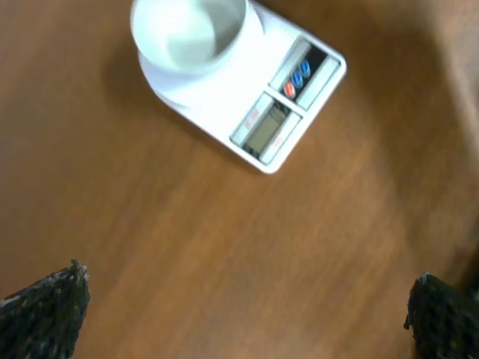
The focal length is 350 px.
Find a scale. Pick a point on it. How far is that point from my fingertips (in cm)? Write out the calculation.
Where the fingertips would meet: pixel (251, 290), depth ~ 9.5 cm
Scale: pixel (255, 102), depth ~ 38.0 cm
Forward = object depth - fingertip depth = 38.0 - 9.5 = 28.5 cm
Right of the fingertips ~ 0.2 cm
Down from the fingertips ~ -10.6 cm
Distance = sqrt(forward**2 + right**2 + down**2) = sqrt(28.5**2 + 0.2**2 + (-10.6)**2) = 30.4 cm
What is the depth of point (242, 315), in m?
0.371
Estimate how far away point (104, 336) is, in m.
0.393
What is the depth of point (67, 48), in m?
0.458
